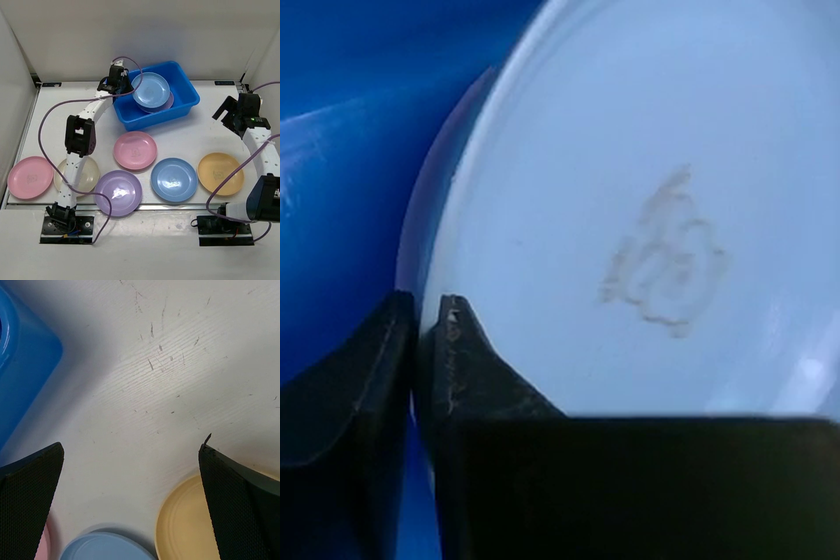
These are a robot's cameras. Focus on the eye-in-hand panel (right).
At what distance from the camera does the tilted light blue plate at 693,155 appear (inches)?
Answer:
~8 inches
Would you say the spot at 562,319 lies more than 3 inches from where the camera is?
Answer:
yes
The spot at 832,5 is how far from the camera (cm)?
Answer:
~20 centimetres
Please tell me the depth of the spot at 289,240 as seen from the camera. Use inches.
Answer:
~8 inches
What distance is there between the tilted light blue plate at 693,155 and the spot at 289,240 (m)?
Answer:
~0.12 metres
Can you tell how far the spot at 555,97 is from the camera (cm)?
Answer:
~16 centimetres
